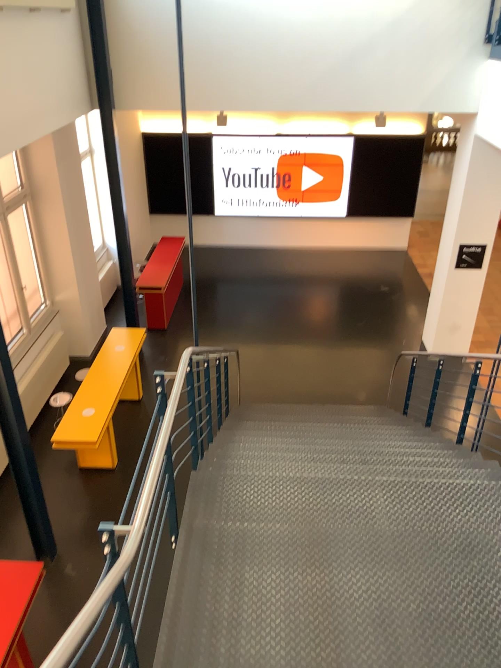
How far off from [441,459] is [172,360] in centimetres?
236

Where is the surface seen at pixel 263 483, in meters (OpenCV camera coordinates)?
(0.09, 0.98, 3.46)

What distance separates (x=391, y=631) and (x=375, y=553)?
42cm

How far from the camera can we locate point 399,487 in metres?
3.33

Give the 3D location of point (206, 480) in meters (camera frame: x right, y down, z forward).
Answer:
(-0.27, 0.96, 3.45)

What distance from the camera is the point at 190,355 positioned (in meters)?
2.84

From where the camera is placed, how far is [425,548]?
293cm

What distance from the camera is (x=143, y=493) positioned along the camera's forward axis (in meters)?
2.06

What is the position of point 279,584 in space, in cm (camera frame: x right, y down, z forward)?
(15, 128, 275)

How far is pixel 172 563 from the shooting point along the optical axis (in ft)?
9.27

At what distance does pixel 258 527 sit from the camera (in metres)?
3.06

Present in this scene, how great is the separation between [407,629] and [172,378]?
1.59m

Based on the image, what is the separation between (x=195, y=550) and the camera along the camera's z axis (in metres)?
2.93

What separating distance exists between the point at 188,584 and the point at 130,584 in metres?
0.64

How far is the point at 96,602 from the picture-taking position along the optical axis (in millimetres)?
1368

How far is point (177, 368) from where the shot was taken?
2.64m
